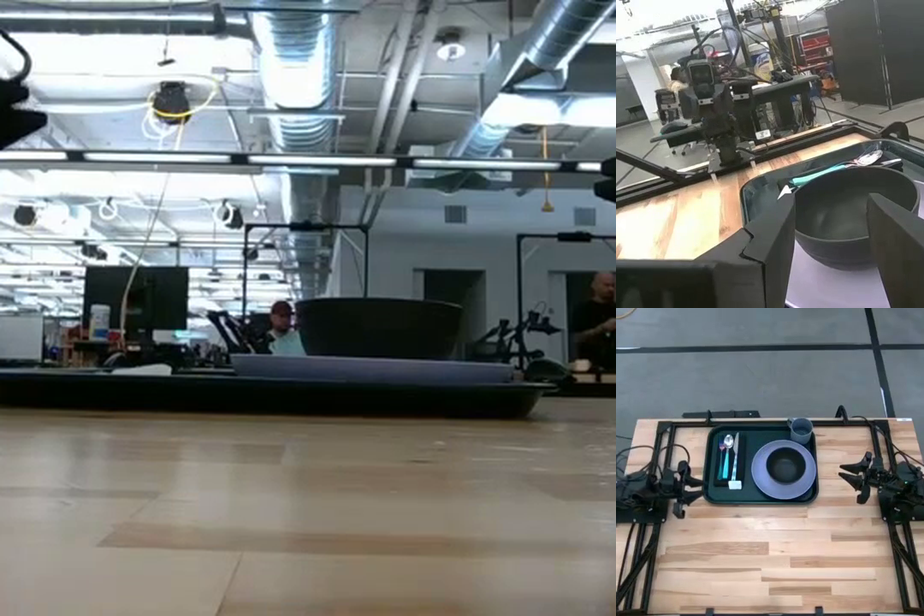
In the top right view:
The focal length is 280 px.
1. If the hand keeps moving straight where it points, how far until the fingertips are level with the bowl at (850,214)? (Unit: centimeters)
roughly 21.8 centimeters
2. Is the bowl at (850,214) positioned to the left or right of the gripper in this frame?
right
